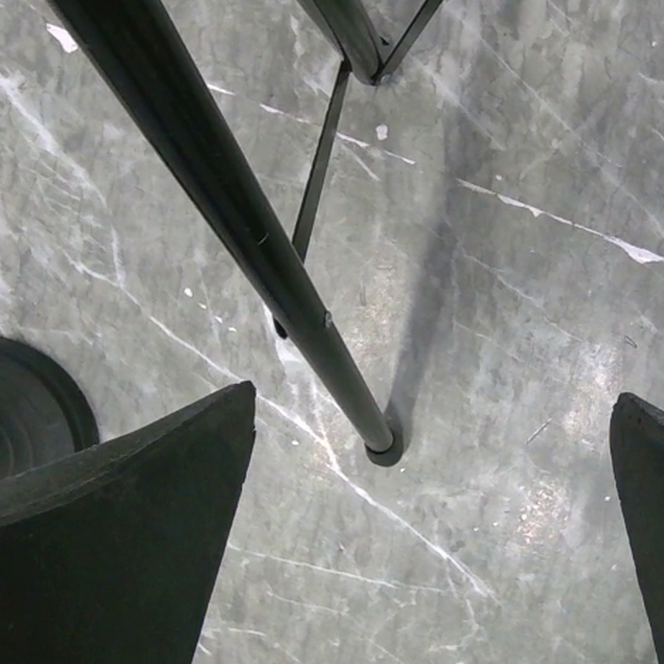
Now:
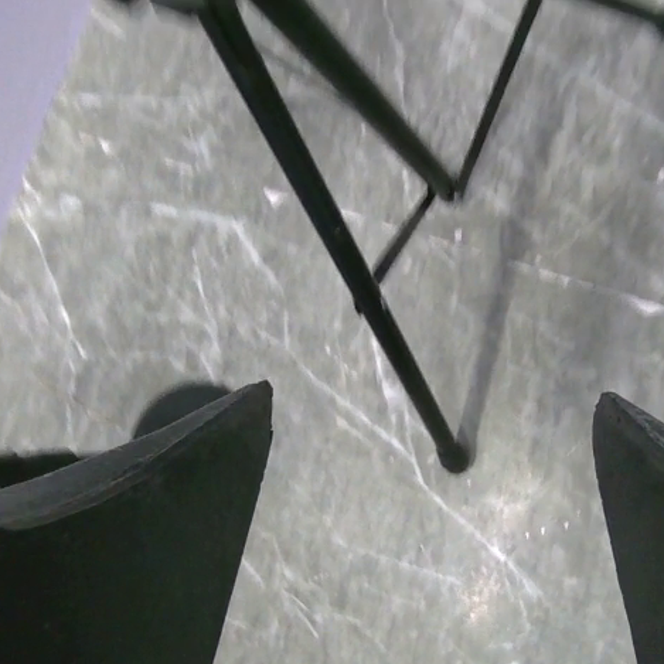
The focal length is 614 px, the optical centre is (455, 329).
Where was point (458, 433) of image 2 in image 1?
[386, 411]
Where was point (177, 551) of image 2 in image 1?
on the gripper
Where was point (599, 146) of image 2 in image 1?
[592, 15]
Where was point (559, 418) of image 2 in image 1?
[521, 393]
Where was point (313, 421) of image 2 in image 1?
[175, 392]
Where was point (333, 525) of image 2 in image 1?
hidden
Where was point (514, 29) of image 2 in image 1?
out of view
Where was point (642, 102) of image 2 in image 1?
out of view
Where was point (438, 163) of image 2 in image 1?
[368, 28]
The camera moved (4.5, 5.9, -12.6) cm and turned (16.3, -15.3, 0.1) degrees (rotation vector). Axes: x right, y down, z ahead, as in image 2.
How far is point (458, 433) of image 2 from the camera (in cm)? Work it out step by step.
In image 1: (386, 411)
Lens distortion: small
With the camera's turn undone = (386, 411) rotated by (-16.3, 15.3, -0.1) degrees = (554, 603)
Parallax in y = 603 - 433 = 170 px
Pixels from centre = 603 - 329 = 274 px
Depth = (focal length * move down - pixels from centre * move ahead) / parallax = (614 * 5.9 - 274 * (-12.6)) / 170 = (3622.6 - (-3452.4)) / 170 = 7075 / 170 = 41.6 cm
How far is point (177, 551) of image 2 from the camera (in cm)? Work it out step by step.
In image 1: it moves with the camera, so can't triangulate
Estimated depth ≈ 9.9 cm
